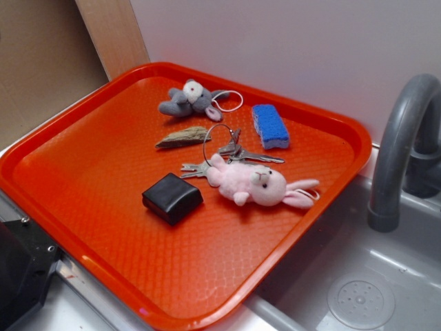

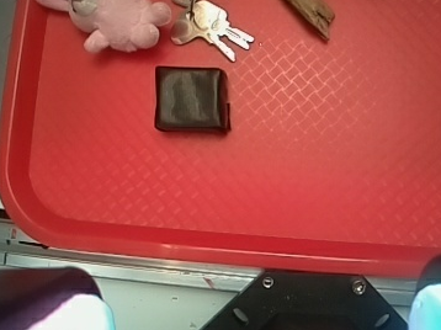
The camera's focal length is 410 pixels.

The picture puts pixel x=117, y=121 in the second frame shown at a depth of 29.3 cm.
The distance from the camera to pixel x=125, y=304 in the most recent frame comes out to 29.1 cm.
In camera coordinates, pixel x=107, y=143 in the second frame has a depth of 29.3 cm.
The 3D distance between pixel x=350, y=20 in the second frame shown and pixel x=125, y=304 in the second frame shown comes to 25.7 cm.
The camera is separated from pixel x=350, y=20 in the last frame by 28.0 cm.
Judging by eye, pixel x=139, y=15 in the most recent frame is 26.4 cm from the camera.
